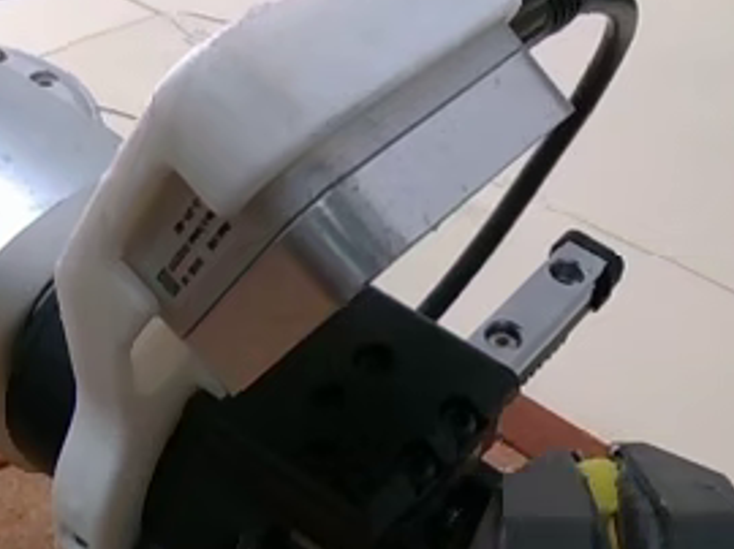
Q1. How much further from the camera does the point at (667,379) appear to be than the point at (490,74)? No need to be exact. Answer in a sentence.
A1. The depth of the point at (667,379) exceeds that of the point at (490,74) by 213 mm.

Q2. Depth of the point at (322,235) from the viewer? No need to be exact. Answer in a sentence.
A2. From where the picture was taken, the point at (322,235) is about 98 mm away.

Q3. Estimate how far the point at (330,490) lies from the point at (667,379) in the physical scene. No need to be exact. Answer in a sentence.
A3. distance from the point at (667,379) to the point at (330,490) is roughly 208 mm

Q4. depth of the point at (395,123)
No need to be exact. Answer in a sentence.
A4. By my estimate, the point at (395,123) is 103 mm from the camera.

Q5. How much is the distance from the point at (316,72) to the point at (322,235)? No need to be exact. Answer in a sentence.
A5. The real-world distance between the point at (316,72) and the point at (322,235) is approximately 14 mm.

Q6. i need the depth for the point at (330,490)
No need to be exact. Answer in a sentence.
A6. The z-distance from the camera to the point at (330,490) is 138 mm.

Q7. Please compare the point at (330,379) and the point at (316,72) and say which is nearer to the camera. Answer in a sentence.
A7. Looking at the point at (330,379) and the point at (316,72), what sits nearer the lens is the point at (316,72).

Q8. Find the distance between the point at (395,123) and the point at (330,379). No need to be exact. Answer in a sentence.
A8. Between the point at (395,123) and the point at (330,379), the distance is 54 mm.

